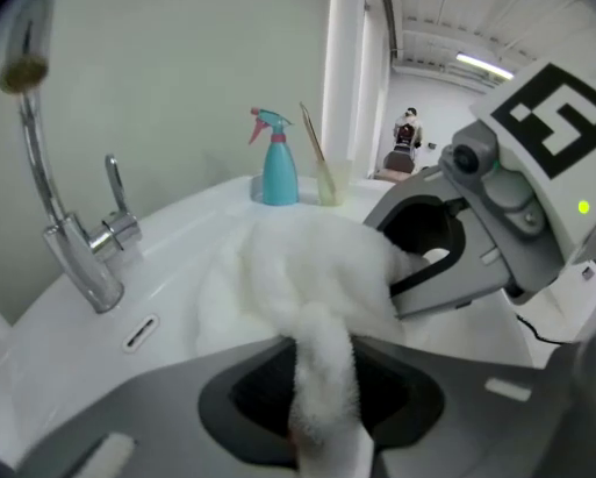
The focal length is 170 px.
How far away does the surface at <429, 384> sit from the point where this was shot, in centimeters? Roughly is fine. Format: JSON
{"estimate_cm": 4}
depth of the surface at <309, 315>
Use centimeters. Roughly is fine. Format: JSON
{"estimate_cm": 10}
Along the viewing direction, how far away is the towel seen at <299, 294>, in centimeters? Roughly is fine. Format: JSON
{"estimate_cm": 10}
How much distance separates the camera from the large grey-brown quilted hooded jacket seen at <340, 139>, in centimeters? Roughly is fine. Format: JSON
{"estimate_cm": null}
